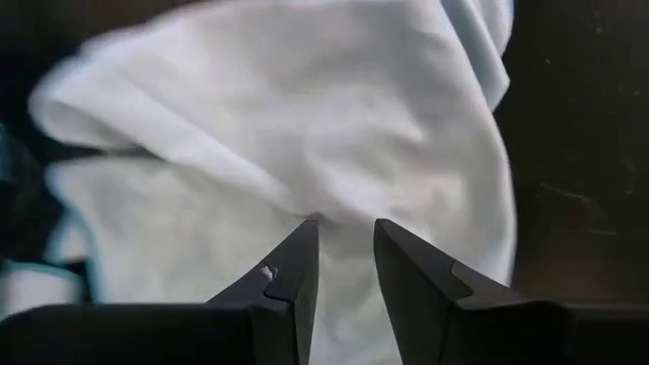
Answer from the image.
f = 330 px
Query: Give the 3D distance separating the point at (599, 139) and the point at (459, 169). (in mm)
Result: 64
Query: What distance separates the point at (599, 139) from the camera, in mm?
Result: 144
Query: What's the range from the camera to the point at (111, 215), in mm?
Result: 215
Query: For this photo, is the point at (186, 38) or the point at (53, 159) closer to the camera?
Result: point at (186, 38)
Query: Range to the point at (577, 229), in mm?
Result: 147
Query: Depth to the point at (198, 274), please. (in mm)
Result: 201
